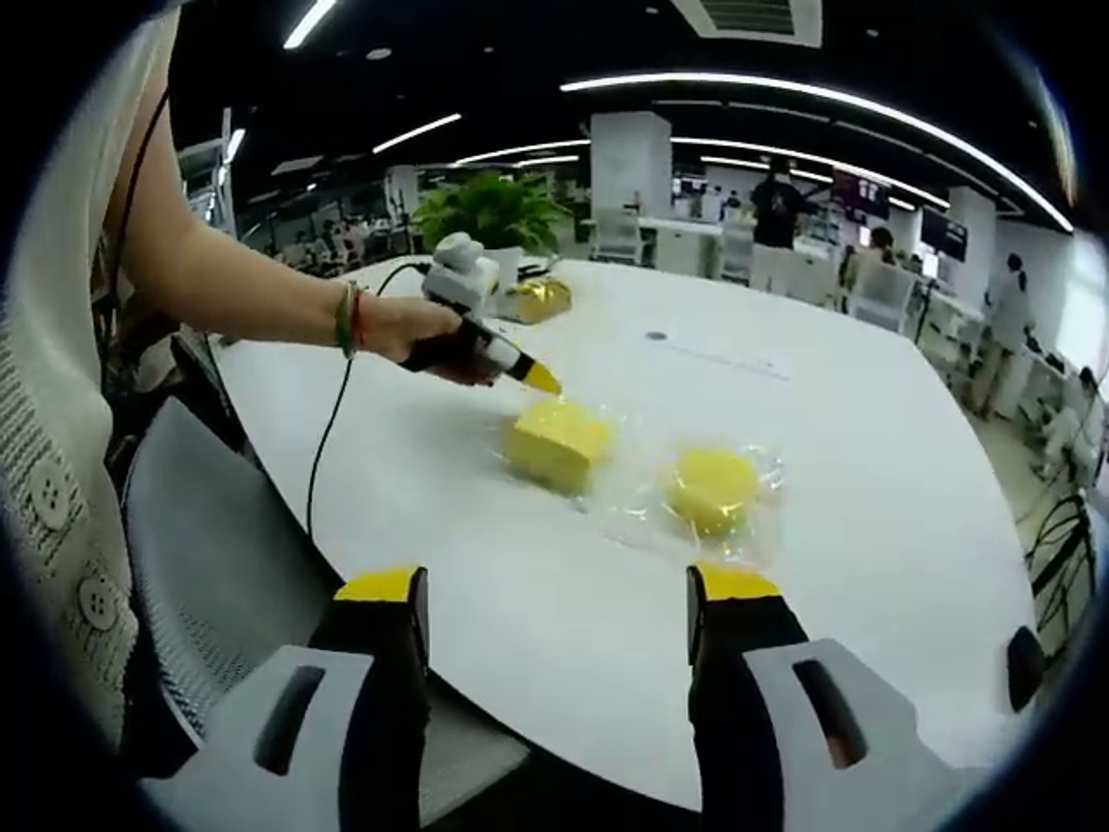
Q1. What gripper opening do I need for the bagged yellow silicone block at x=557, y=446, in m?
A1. Looks like 0.092 meters.

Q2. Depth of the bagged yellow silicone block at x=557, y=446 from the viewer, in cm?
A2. The bagged yellow silicone block at x=557, y=446 sits about 32.9 centimeters away.

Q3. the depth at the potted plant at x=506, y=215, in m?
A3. It's about 0.758 meters away.

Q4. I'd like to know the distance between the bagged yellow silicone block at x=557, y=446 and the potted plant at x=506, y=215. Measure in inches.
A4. Just about 25.9 inches.

